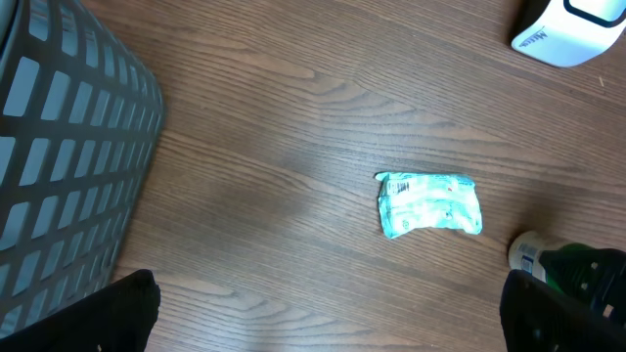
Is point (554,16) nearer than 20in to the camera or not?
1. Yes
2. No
1. Yes
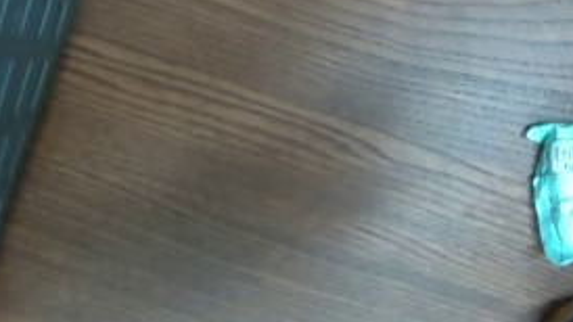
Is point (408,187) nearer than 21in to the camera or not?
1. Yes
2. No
1. Yes
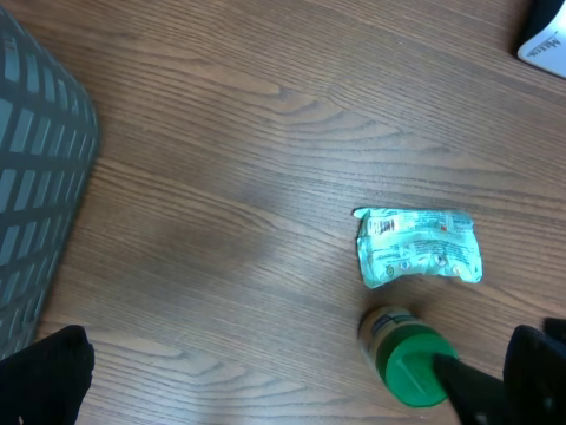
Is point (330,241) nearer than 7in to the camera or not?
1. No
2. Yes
1. No
